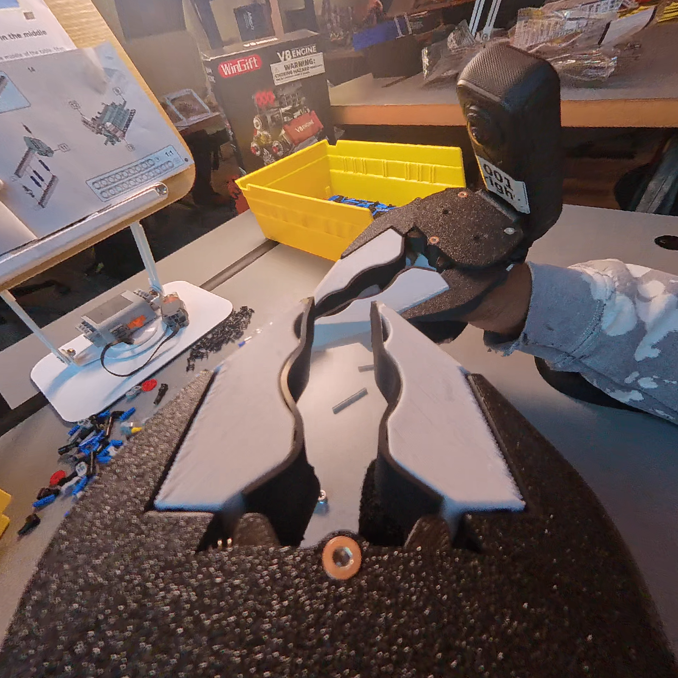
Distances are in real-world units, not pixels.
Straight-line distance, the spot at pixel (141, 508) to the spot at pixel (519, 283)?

24.0 cm

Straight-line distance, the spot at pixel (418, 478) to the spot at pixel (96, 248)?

224.0 cm

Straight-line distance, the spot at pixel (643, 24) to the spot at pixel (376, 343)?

65.6 cm

